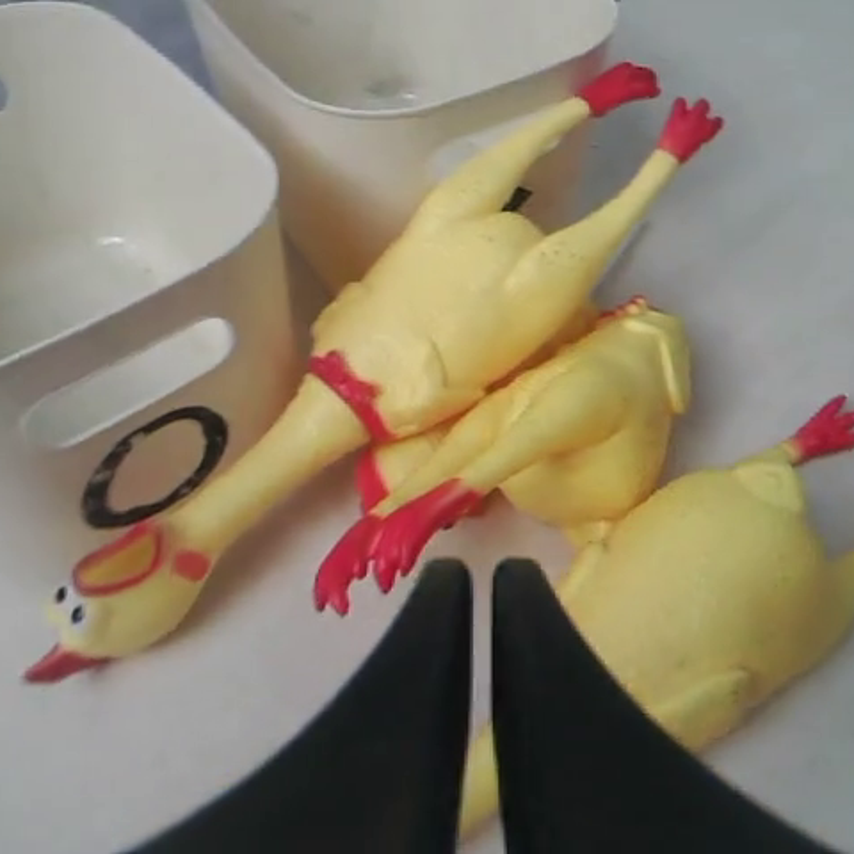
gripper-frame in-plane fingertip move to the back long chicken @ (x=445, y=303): Left: 15 mm, down: 27 mm.
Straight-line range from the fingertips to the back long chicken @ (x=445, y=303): 268 mm.
